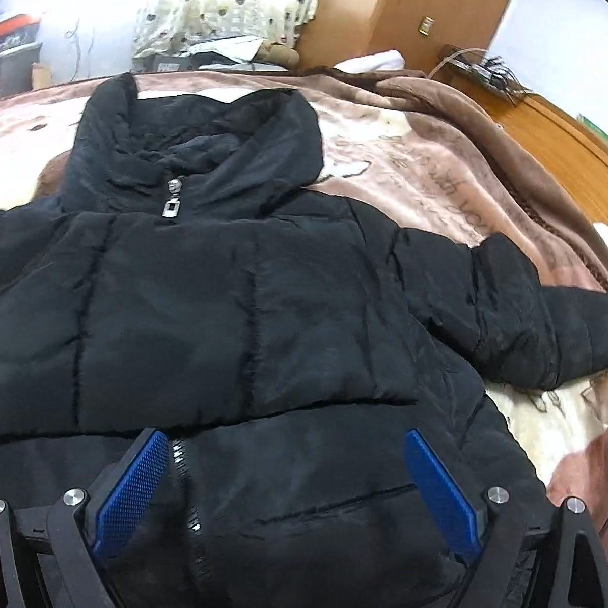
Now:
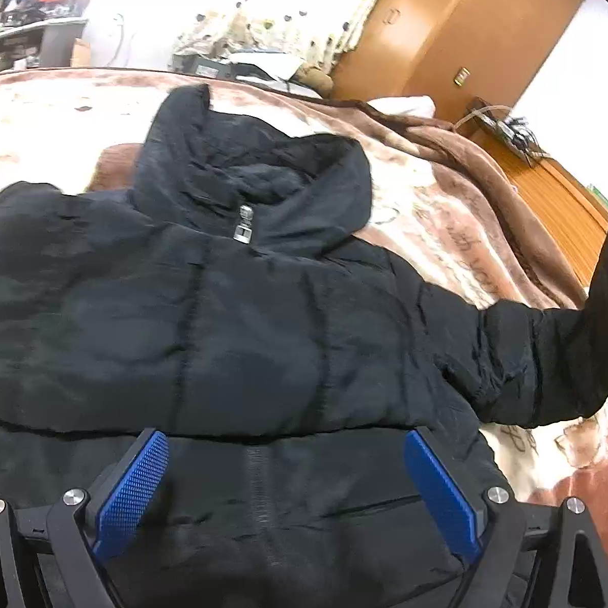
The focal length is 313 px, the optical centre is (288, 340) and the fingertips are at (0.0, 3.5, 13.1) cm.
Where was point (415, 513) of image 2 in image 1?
[408, 507]
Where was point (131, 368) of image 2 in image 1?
[28, 366]
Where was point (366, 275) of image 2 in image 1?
[320, 227]
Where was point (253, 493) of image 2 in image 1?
[179, 495]
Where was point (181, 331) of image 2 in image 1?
[78, 320]
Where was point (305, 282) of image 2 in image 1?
[226, 243]
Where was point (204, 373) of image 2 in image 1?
[98, 361]
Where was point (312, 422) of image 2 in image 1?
[240, 406]
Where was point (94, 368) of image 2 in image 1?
out of view
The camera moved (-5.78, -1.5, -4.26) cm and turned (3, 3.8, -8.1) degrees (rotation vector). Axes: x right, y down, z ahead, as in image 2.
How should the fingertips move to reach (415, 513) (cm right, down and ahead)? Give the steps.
Same point in image 1: (408, 507)
Lens distortion: too large to triangulate
Estimated depth ≈ 18.8 cm
Right of the camera ≈ 9.2 cm
Down from the camera ≈ 12.5 cm
Offset = (right, down, depth) − fingertips = (9.2, 12.5, 18.8) − (0.0, 3.5, 13.1) = (9.2, 9.0, 5.7) cm
Between the fingers? no
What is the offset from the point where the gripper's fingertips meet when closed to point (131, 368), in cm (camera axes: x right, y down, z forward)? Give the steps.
Same point in image 1: (28, 366)
Lens distortion: too large to triangulate
Estimated depth ≈ 15.4 cm
Right of the camera ≈ -8.5 cm
Down from the camera ≈ 1.5 cm
Offset = (right, down, depth) − fingertips = (-8.5, 1.5, 15.4) − (0.0, 3.5, 13.1) = (-8.5, -2.0, 2.3) cm
Between the fingers? no
